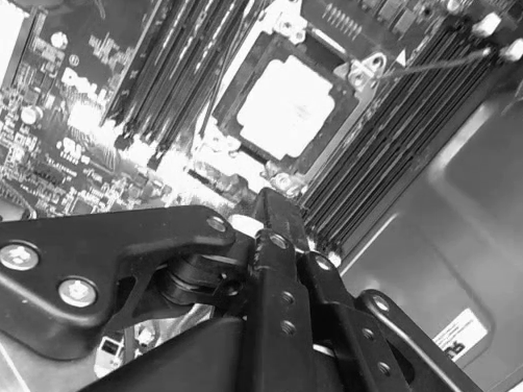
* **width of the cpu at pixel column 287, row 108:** 0.045 meters
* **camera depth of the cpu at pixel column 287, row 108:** 0.228 meters
